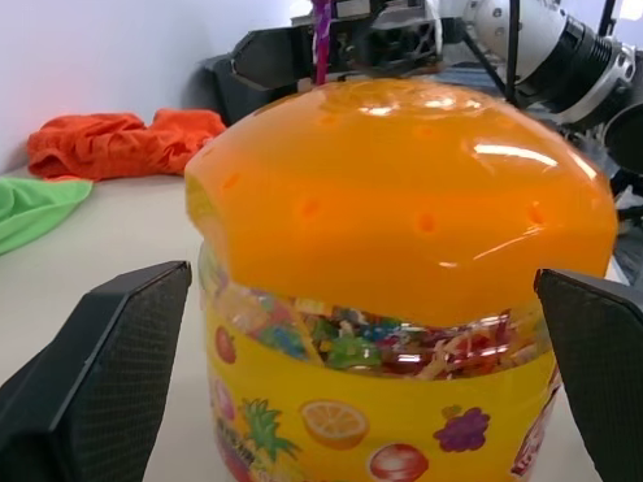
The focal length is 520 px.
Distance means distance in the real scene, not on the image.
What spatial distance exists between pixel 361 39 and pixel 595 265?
0.581 feet

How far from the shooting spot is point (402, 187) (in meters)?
0.12

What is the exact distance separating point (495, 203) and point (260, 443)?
0.331 feet

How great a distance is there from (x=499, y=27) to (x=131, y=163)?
1.748 ft

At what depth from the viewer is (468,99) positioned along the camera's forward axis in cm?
15.1

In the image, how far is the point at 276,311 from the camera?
0.431 ft

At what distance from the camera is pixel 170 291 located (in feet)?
0.30

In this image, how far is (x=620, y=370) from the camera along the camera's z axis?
0.07 metres

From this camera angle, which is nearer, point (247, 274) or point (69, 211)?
point (247, 274)

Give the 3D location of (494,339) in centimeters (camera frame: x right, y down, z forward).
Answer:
(4.3, 2.4, 12.6)

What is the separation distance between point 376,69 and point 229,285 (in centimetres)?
16.8

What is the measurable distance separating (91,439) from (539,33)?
348 mm

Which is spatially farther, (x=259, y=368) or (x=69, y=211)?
(x=69, y=211)

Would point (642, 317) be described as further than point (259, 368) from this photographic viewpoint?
No

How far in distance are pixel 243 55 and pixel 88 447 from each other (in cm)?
23.9

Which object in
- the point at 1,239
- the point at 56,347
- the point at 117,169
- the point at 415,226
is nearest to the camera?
the point at 56,347

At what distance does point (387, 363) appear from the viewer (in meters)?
0.13

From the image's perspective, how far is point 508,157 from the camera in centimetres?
12.5

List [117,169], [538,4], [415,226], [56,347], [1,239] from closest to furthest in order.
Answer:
1. [56,347]
2. [415,226]
3. [538,4]
4. [1,239]
5. [117,169]

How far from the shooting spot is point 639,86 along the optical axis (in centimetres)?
33.7

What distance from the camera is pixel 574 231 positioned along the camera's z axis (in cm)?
12.0

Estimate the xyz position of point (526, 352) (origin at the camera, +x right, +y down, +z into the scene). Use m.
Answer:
(0.053, 0.029, 0.131)

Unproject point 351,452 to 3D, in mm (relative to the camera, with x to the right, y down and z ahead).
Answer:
(8, 59, 141)
